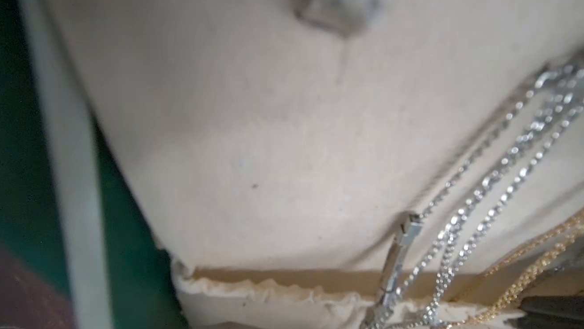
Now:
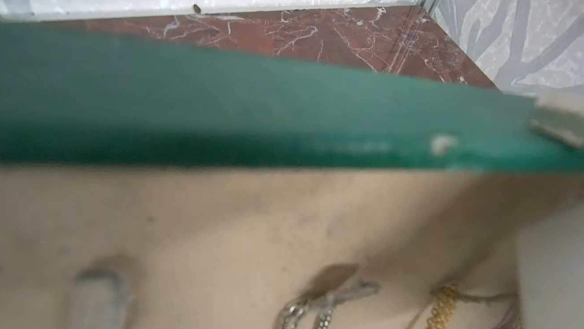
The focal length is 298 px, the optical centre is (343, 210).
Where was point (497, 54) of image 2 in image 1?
out of view
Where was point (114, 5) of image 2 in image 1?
out of view
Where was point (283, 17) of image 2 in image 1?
out of view
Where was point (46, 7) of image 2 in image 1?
out of view
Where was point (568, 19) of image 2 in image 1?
out of view
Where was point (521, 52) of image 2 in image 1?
out of view
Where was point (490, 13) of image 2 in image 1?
out of view
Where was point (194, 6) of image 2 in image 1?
out of view
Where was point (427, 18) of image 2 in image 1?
out of view
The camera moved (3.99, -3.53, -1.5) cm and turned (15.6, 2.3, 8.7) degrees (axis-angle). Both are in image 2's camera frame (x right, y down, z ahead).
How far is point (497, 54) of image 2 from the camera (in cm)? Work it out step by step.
In image 1: out of view, so can't triangulate
Depth ~ 54.9 cm
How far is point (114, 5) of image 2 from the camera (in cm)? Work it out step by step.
In image 1: out of view, so can't triangulate
Depth ~ 33.3 cm
